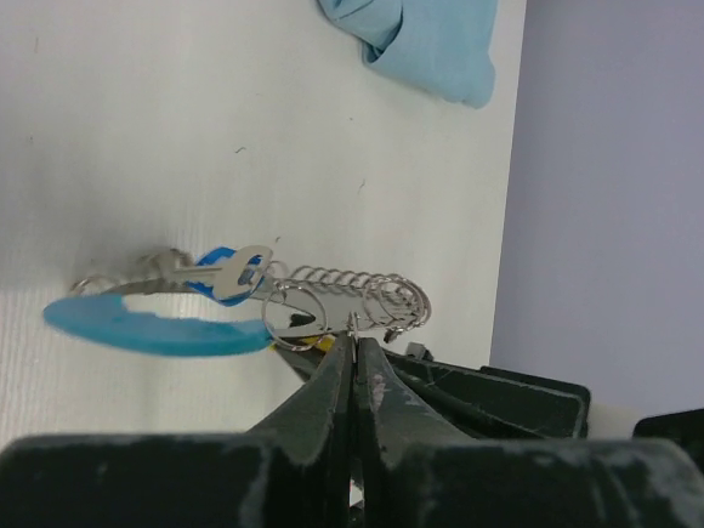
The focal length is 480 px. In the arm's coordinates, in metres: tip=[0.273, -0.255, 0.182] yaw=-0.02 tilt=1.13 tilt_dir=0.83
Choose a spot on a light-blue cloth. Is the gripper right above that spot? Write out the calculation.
Light-blue cloth: pixel (425, 41)
Going straight down, the gripper lands at: (104, 304)
Gap right in the image: about 0.266 m
Gap up in the image: about 0.195 m
Image right, in the arm's axes = (cos(yaw), sin(yaw)) = (cos(-0.02), sin(-0.02)) = (1.000, -0.020)
Image up, in the arm's axes = (-sin(yaw), cos(yaw)) = (0.020, 1.000)
Move = gap right * image right + gap up * image up = 0.266 * (1.000, -0.020) + 0.195 * (0.020, 1.000) = (0.270, 0.190) m
Goal = tip + move = (0.273, -0.255) + (0.270, 0.190) = (0.543, -0.065) m
Distance to move = sqrt(0.270^2 + 0.190^2) = 0.330 m
Lined up (within 0.02 m)? 0.330 >= 0.02, so no
